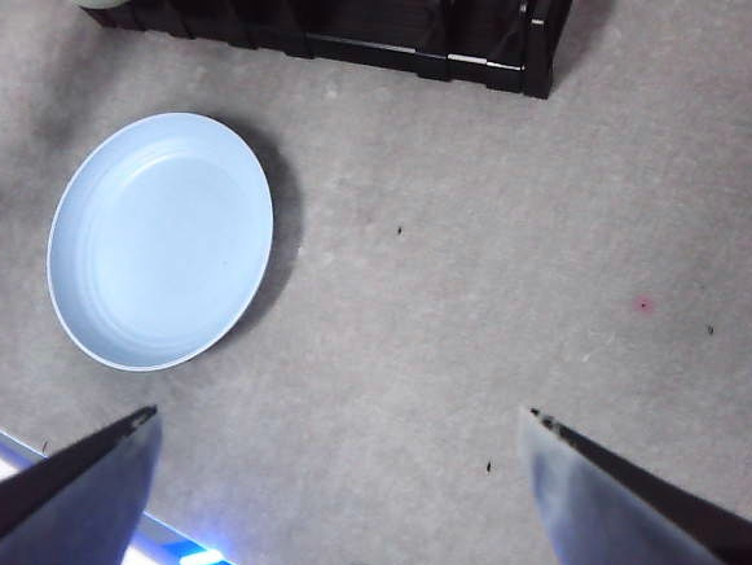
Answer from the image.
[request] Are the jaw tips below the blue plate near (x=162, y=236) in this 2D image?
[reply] yes
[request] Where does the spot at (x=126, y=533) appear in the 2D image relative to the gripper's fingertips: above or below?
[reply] below
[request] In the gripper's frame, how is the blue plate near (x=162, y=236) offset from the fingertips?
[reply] left 15.1 centimeters; down 4.3 centimeters; forward 34.2 centimeters
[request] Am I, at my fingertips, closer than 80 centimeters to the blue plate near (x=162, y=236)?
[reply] yes
